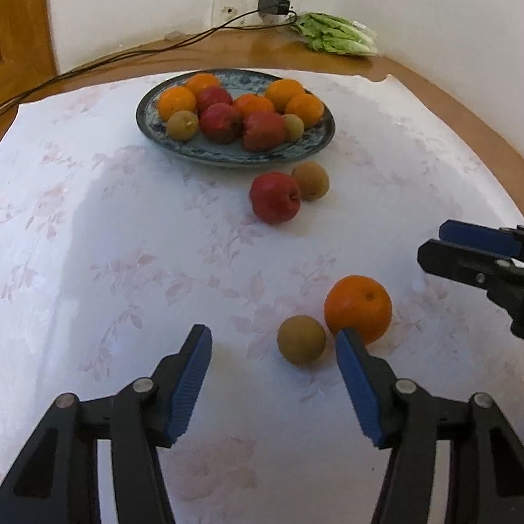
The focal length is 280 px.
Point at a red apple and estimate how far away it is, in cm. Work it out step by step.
Pixel: (274, 194)
Endpoints: (268, 173), (282, 222)
Span in pixels = √((282 − 268)² + (222 − 173)²) = 51 px
Real span ≈ 3.1 cm
Depth = focal length × real span ÷ span in pixels = 280 × 3.1 ÷ 51 = 17.0 cm
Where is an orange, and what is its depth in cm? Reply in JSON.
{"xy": [357, 303], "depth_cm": 12.4}
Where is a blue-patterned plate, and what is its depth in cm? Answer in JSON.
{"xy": [239, 82], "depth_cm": 26.1}
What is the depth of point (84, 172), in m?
0.172
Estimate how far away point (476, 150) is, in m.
0.350
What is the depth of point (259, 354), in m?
0.134
